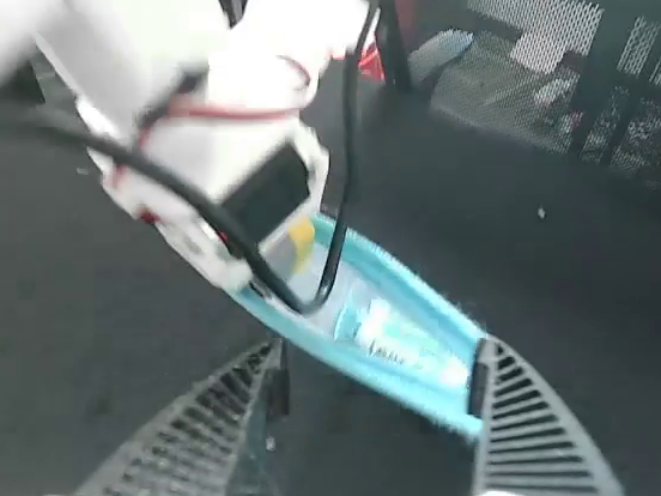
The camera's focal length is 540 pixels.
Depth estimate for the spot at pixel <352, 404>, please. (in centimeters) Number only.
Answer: 35.4
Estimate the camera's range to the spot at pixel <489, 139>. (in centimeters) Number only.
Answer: 52.5
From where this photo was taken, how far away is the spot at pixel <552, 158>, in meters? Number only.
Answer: 0.502
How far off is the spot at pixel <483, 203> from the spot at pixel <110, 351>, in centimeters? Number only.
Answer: 31.9
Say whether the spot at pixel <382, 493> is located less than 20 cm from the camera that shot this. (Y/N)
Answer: N
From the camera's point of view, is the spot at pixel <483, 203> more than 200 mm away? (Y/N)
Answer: Y
